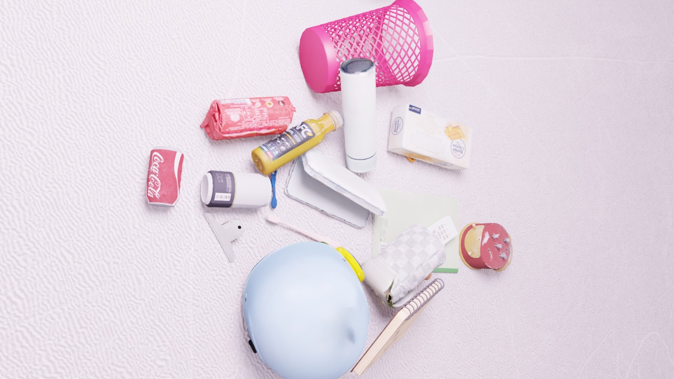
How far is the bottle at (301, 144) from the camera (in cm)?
91.1
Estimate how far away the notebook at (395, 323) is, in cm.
92.6
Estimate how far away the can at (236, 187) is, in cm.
87.1
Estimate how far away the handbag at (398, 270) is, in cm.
100.3
